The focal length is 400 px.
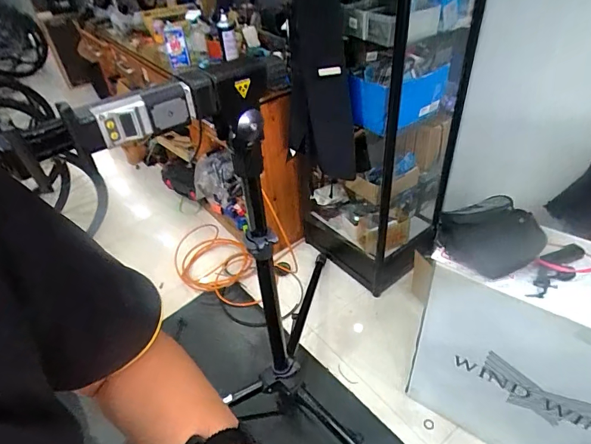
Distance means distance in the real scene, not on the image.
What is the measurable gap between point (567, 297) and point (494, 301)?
5.88 inches

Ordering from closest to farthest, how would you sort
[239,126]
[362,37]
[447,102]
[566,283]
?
[239,126]
[566,283]
[362,37]
[447,102]

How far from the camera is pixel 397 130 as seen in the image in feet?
4.81

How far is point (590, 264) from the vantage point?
3.121 feet

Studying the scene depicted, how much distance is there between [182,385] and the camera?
13.19 inches

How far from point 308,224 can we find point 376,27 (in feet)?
3.35

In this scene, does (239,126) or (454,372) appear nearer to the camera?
(239,126)

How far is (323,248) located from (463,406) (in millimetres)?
935

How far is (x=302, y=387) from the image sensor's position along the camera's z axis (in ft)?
4.13

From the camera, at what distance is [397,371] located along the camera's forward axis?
5.116ft

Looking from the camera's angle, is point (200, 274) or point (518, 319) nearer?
point (518, 319)

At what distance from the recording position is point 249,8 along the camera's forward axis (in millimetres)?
2494

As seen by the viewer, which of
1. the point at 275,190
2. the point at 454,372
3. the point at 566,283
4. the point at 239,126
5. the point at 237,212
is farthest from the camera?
the point at 237,212

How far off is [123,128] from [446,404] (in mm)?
1292

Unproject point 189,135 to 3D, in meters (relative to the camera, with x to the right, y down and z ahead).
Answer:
(-0.542, -0.444, 2.041)

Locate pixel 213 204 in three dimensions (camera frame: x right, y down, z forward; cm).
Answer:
(-46.3, -9.9, 225.2)

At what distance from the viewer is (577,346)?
902 millimetres

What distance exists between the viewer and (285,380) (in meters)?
1.25

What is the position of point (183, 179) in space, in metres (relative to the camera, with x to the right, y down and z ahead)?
(-0.647, -0.243, 2.307)

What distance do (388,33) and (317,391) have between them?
1.26 m

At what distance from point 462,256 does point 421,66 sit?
2.223 feet

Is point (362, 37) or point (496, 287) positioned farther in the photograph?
point (362, 37)

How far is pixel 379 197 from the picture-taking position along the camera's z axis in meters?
1.55
